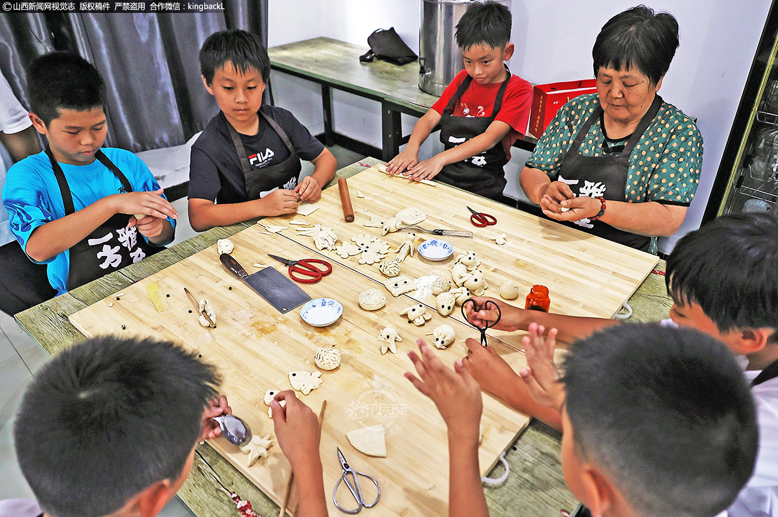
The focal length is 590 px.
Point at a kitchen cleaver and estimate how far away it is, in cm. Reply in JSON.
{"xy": [269, 285], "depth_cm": 146.7}
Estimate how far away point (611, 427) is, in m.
0.863
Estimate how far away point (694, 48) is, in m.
2.246
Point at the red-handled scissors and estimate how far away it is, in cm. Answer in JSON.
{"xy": [306, 269], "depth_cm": 152.9}
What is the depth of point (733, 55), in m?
2.171
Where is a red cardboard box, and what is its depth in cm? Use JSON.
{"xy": [555, 101], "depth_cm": 245.9}
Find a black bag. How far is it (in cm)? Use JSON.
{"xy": [388, 47], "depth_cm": 314.7}
